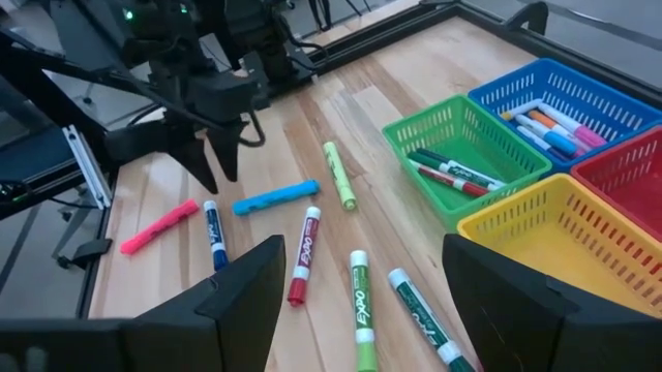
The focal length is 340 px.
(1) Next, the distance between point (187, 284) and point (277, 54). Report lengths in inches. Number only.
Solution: 16.6
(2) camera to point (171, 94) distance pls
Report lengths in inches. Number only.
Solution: 13.4
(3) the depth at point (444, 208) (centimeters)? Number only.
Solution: 31.2
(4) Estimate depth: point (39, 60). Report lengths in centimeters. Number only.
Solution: 49.4
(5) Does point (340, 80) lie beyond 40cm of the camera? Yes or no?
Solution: yes
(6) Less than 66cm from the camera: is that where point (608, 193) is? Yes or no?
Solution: yes
